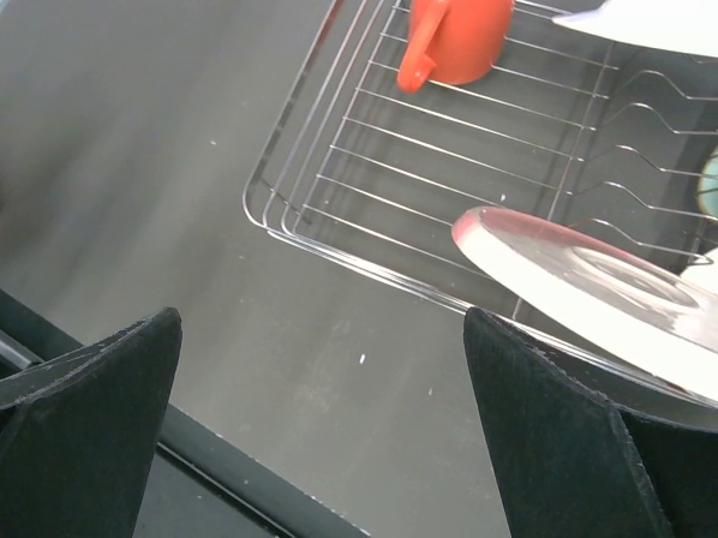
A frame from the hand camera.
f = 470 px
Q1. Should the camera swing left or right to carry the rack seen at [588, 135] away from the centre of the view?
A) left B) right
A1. A

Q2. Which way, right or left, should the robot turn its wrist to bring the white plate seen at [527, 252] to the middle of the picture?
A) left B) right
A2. B

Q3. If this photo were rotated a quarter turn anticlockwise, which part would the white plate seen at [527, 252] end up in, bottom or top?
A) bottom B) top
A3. B

